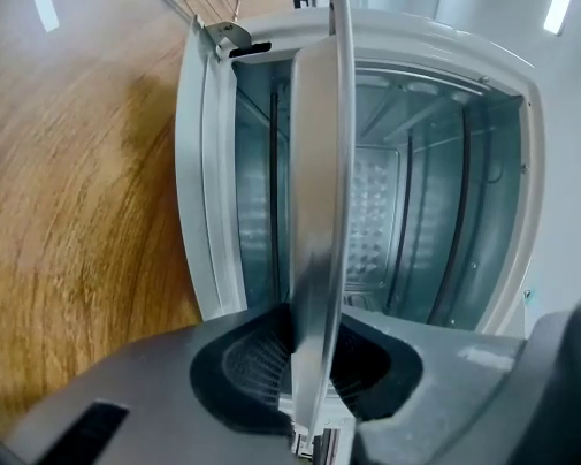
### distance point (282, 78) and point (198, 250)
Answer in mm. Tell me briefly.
126 mm

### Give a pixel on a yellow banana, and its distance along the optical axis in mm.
This photo doesn't show any yellow banana.

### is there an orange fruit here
No.

